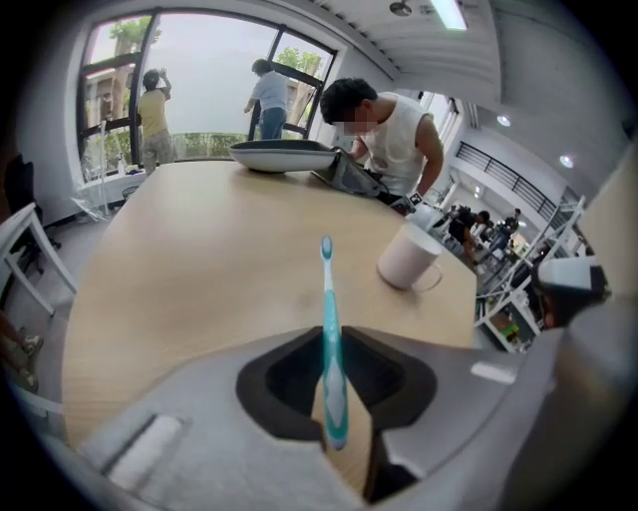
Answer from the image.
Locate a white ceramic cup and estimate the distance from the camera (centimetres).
(x=408, y=256), 21.9 centimeters
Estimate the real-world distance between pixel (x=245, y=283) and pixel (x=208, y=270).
~5.5 centimeters
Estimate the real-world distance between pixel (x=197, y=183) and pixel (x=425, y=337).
~64.2 centimeters
